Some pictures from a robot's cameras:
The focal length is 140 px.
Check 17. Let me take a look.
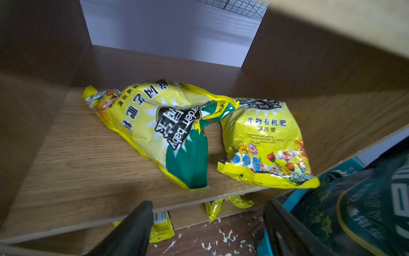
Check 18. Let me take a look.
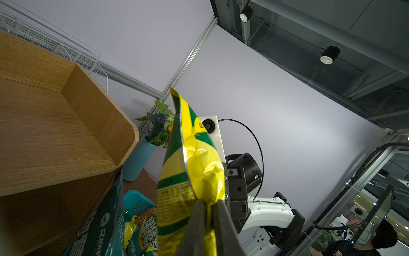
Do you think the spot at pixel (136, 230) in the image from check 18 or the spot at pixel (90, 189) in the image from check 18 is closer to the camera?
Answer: The spot at pixel (90, 189) in the image from check 18
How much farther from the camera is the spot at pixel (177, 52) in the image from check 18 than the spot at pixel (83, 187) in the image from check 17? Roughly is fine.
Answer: 72cm
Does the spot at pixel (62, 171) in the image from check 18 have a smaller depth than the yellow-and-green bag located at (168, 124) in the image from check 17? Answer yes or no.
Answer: No
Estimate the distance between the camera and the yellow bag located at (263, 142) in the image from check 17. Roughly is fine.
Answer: Around 15cm
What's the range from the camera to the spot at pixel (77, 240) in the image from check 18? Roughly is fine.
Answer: Around 24cm
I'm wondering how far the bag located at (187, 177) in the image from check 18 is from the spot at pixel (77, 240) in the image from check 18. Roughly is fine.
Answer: Around 29cm
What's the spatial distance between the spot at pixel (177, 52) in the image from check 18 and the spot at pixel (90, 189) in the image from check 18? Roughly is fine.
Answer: Around 76cm
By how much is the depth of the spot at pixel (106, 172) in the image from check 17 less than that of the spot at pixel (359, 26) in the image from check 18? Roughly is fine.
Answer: 157cm
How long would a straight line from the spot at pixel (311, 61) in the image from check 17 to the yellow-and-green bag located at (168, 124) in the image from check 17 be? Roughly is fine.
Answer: Around 20cm
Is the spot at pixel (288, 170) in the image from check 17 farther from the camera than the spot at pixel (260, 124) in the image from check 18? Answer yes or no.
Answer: No
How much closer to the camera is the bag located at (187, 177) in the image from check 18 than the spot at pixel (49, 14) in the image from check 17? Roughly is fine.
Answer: 7cm
